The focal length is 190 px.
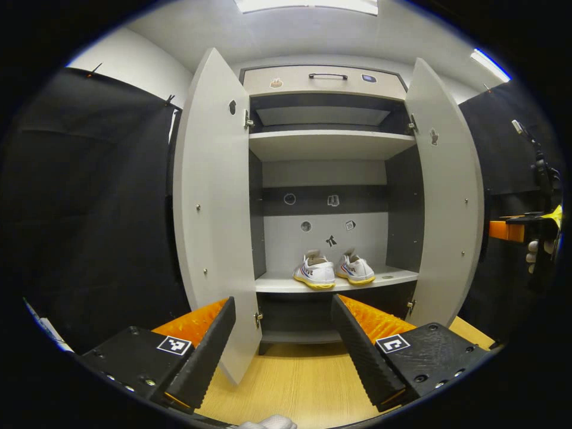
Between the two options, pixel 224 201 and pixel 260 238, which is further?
pixel 260 238

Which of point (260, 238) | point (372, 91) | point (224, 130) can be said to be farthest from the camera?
point (260, 238)

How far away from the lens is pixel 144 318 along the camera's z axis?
579 mm

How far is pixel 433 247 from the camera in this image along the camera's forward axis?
13.70 inches

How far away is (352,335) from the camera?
89mm

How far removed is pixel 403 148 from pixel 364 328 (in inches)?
22.24

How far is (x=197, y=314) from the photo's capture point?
0.11 m

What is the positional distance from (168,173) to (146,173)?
13.9cm

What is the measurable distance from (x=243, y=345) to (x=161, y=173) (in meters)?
0.88

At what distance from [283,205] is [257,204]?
120 millimetres

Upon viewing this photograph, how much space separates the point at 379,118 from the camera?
21.05 inches

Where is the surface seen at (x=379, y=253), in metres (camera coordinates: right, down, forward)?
(0.366, 0.172, 0.665)

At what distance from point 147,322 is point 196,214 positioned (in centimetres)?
88.6

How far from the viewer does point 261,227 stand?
646mm

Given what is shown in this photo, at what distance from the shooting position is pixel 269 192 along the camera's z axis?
68.5 cm

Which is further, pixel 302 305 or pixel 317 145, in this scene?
pixel 302 305

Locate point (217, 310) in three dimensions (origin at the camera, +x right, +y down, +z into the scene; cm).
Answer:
(-5.2, 8.2, 12.1)

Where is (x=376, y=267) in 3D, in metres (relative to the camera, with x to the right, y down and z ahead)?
(0.332, 0.218, 0.615)

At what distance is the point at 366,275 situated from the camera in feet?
1.28

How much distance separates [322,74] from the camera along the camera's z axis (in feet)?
1.23

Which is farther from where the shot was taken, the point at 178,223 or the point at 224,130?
the point at 224,130

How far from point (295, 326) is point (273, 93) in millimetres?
770

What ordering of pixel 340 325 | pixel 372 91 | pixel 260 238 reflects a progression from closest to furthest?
pixel 340 325, pixel 372 91, pixel 260 238
